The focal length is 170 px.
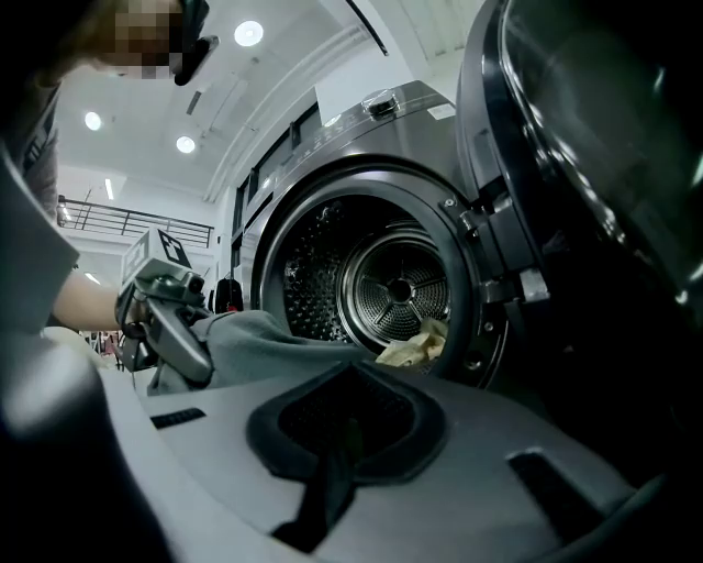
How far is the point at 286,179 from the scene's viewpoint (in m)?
0.318

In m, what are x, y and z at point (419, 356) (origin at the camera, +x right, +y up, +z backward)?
(0.151, -0.173, -0.334)

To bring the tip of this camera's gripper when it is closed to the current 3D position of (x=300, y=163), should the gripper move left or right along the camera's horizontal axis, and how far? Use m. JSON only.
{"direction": "left", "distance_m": 0.099}

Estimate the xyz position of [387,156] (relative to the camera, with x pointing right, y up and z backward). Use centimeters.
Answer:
(5.1, 17.4, -20.1)

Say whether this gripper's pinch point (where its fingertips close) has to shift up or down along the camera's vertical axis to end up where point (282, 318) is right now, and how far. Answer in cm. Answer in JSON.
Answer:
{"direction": "down", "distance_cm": 4.9}

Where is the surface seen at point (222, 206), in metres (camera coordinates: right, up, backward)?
(-3.786, 2.148, -3.908)

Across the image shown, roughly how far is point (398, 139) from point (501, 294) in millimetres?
237

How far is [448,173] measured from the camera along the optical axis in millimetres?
159

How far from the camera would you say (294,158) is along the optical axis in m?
0.313

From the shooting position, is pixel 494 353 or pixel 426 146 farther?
pixel 426 146

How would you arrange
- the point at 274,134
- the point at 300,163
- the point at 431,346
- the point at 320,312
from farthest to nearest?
1. the point at 274,134
2. the point at 320,312
3. the point at 431,346
4. the point at 300,163

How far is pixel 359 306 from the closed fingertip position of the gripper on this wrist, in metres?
0.653

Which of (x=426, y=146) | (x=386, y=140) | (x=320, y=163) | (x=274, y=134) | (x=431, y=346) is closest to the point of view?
(x=426, y=146)

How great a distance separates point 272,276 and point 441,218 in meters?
0.362

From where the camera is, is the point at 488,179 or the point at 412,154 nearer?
the point at 488,179

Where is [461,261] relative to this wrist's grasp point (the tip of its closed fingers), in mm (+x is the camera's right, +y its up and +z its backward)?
(128, 73, -55)

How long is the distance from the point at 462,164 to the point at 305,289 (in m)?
0.579

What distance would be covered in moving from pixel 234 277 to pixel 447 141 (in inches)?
175.15

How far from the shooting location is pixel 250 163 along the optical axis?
3.439 meters

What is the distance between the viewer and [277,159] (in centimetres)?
304.1

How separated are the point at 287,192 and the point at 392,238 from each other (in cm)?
48.2

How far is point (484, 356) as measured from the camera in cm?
13.9

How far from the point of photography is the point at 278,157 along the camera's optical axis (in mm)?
3018

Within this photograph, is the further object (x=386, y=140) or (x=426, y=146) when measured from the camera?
(x=386, y=140)

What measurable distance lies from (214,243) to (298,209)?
5.235 m

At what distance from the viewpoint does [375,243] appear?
71.7 cm

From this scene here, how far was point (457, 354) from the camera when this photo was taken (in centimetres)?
15.7
